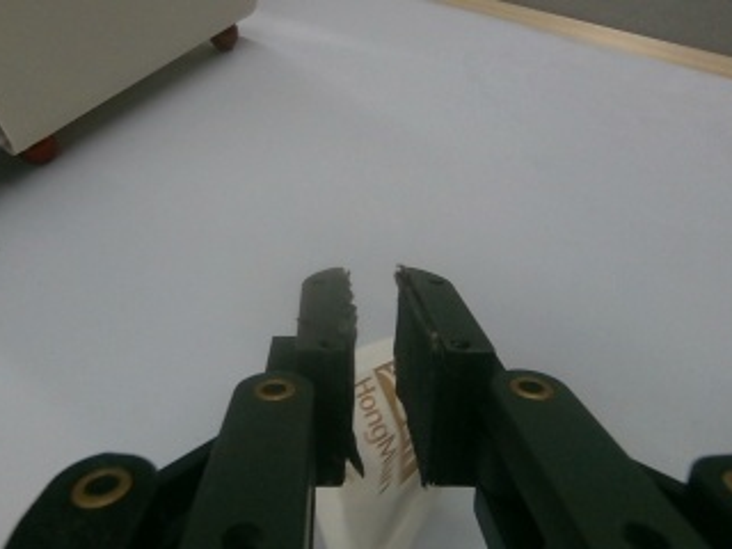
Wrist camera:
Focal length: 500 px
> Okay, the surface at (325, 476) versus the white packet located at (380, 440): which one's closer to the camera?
surface at (325, 476)
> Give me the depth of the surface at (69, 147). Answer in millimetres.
218
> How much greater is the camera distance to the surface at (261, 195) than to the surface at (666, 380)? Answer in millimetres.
41
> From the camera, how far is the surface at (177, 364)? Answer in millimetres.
156
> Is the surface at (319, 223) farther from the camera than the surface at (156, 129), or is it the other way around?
surface at (156, 129)
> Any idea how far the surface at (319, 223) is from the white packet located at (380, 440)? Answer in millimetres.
110
